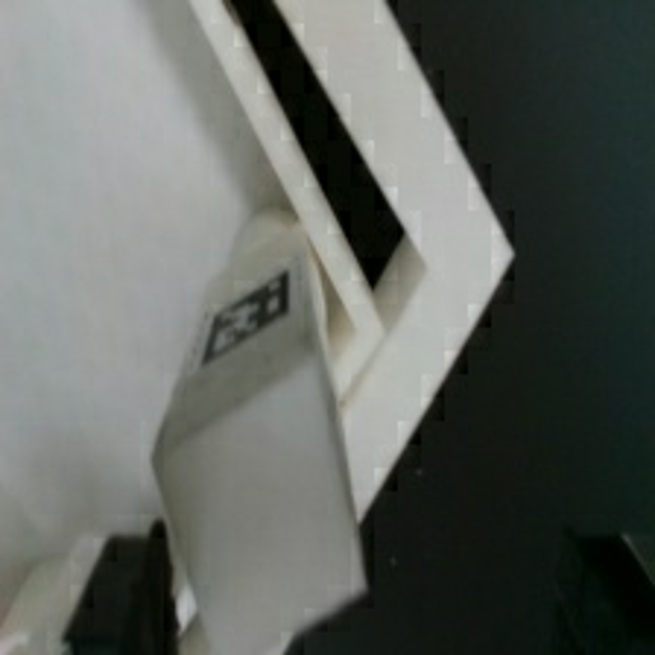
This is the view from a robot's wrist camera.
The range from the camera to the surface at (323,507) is 0.09 m.
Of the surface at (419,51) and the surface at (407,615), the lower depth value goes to the surface at (419,51).
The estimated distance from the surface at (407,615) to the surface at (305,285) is 0.13 m.
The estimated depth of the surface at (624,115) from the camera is 0.17 m.
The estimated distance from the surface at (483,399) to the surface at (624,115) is 0.08 m.
